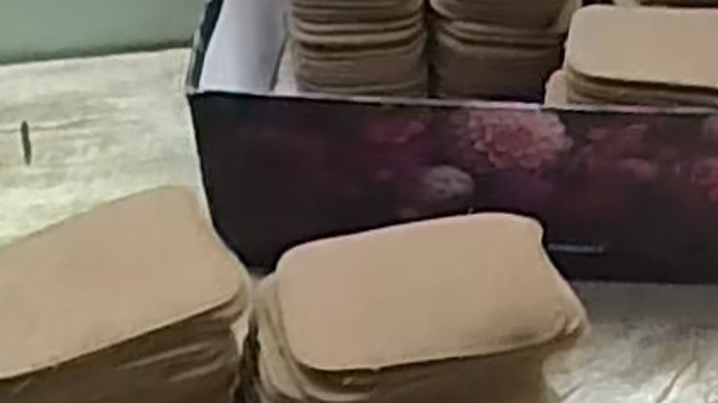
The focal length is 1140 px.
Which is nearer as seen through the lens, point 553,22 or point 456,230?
point 456,230

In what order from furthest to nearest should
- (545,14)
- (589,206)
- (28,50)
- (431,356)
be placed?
(28,50)
(545,14)
(589,206)
(431,356)

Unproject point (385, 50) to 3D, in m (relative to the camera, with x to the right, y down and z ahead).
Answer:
(0.017, -0.093, 0.701)

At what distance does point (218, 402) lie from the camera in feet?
1.740

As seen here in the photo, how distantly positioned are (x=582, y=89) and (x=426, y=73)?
155 mm

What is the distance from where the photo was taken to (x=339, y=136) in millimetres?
593

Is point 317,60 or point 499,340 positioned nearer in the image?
point 499,340

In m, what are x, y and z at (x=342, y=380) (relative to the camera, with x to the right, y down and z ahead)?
(-0.007, 0.075, 0.478)

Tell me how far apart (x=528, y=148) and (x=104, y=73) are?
383 mm

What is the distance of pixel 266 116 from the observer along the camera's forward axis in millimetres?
591

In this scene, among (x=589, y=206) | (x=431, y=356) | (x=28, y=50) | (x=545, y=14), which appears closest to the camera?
(x=431, y=356)

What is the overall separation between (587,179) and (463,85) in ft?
0.548

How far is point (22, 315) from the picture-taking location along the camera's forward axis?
0.502 meters

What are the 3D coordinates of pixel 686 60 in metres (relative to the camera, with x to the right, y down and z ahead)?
(0.169, -0.073, 0.576)

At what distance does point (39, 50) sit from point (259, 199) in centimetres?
38.0

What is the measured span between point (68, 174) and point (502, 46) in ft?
0.937

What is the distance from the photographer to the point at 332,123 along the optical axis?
1.935 feet

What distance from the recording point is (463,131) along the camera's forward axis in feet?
1.891

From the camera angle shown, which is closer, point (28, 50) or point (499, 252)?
point (499, 252)

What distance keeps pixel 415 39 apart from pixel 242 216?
0.546ft

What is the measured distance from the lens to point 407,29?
69.4 centimetres

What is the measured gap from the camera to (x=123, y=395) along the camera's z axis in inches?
19.80

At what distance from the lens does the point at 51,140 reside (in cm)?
76.9
